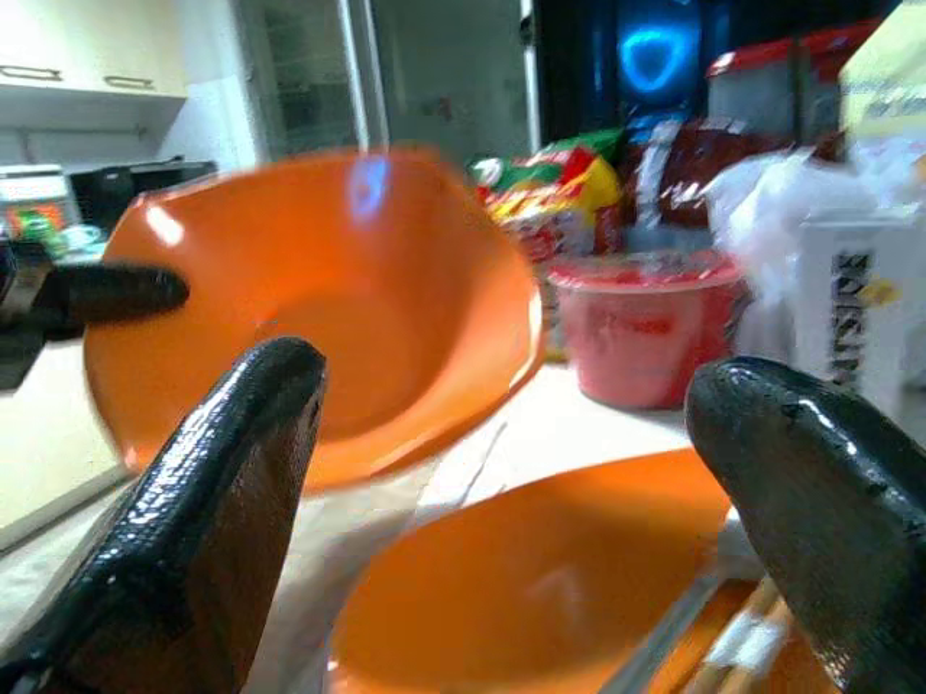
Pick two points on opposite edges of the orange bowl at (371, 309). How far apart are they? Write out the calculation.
Actual size ≈ 19.2 cm
Edges: (89, 377), (530, 272)
Size in pixels = √((530 − 89)² + (377 − 272)²) = 453 px
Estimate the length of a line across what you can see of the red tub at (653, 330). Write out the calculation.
Actual size ≈ 10.1 cm
Edges: (566, 335), (732, 327)
Size in pixels = √((732 − 566)² + (335 − 327)²) = 166 px
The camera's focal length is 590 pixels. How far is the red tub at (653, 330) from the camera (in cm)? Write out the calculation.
Depth = focal length × actual size / size in pixels = 590 × 10.1 / 166 = 35.9 cm
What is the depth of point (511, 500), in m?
0.262
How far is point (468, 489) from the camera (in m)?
0.311
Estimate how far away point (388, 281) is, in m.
0.314
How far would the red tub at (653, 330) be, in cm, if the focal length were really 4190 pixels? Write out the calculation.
Depth = focal length × actual size / size in pixels = 4190 × 10.1 / 166 = 254.9 cm
